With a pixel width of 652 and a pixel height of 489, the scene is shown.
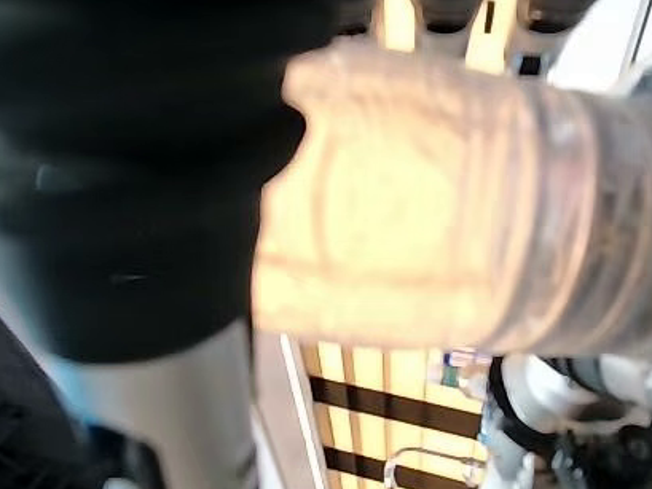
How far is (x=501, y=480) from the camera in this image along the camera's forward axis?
0.29 metres

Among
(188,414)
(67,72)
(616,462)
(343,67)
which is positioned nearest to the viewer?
(67,72)

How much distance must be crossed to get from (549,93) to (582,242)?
0.121 ft

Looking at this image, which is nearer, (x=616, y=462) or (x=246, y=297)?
(x=246, y=297)

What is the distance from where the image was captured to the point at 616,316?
4.71 inches

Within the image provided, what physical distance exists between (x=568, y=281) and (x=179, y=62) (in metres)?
0.10

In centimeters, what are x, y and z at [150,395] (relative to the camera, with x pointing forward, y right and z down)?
(7.0, -2.4, 2.1)

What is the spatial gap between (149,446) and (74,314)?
0.93 inches

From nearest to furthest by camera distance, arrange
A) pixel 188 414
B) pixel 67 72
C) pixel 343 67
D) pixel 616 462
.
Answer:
pixel 67 72
pixel 188 414
pixel 343 67
pixel 616 462

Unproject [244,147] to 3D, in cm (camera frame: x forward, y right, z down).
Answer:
(6.4, -1.0, -1.2)

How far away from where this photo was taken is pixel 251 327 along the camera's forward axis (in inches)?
3.11

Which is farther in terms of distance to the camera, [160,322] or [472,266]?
[472,266]

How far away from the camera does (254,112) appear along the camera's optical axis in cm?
6.3

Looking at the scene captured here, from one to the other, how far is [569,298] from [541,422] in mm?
170

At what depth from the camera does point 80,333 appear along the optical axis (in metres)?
0.07

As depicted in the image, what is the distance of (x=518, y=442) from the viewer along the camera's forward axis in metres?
0.27

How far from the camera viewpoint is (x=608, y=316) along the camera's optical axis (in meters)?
0.12

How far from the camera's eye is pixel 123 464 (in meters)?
0.07

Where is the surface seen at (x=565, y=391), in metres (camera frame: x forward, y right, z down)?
(0.230, 0.115, 0.070)

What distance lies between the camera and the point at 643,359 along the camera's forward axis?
134 mm

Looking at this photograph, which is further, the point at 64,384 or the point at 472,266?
the point at 472,266

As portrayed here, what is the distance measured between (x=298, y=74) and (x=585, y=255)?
77 mm
